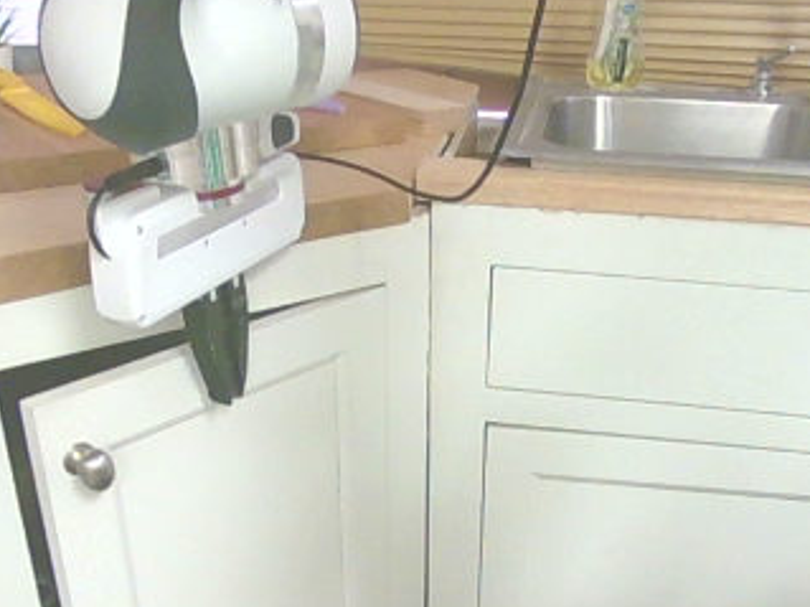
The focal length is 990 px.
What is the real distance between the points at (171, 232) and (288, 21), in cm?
17.3
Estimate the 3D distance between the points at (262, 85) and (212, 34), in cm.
4.6
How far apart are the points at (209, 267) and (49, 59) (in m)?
0.200
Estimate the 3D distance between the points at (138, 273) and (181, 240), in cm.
4.7
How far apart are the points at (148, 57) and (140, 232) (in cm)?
15.9
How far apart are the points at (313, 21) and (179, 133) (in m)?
0.098
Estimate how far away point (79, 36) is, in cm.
47.6
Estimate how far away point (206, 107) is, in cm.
51.3
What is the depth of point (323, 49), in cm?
55.1
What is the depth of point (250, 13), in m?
0.510
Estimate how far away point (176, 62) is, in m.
0.480
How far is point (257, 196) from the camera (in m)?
0.714
